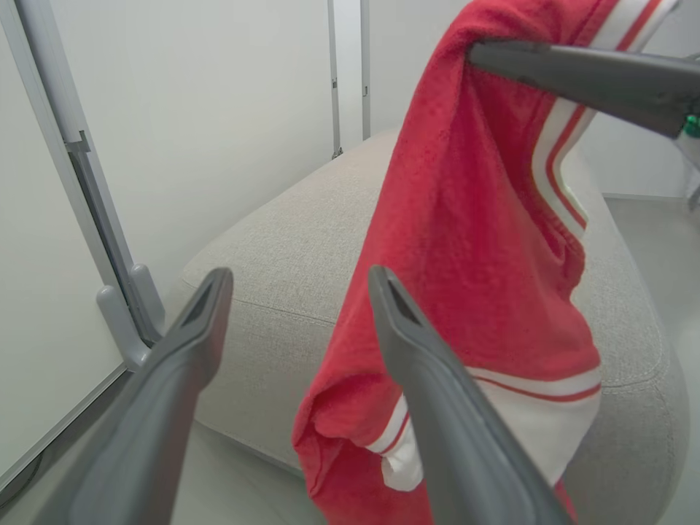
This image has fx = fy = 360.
### depth of point (79,157)
I need it in inches. Digits only.
21

### What is the depth value of point (326,47)? I need it in inches. Digits only.
52

### How far off is point (318,352) from whoever took this picture? I need it in inches. Digits only.
14

### How far is point (135,50) from me, looking through this camera? I need it in inches. Digits only.
23

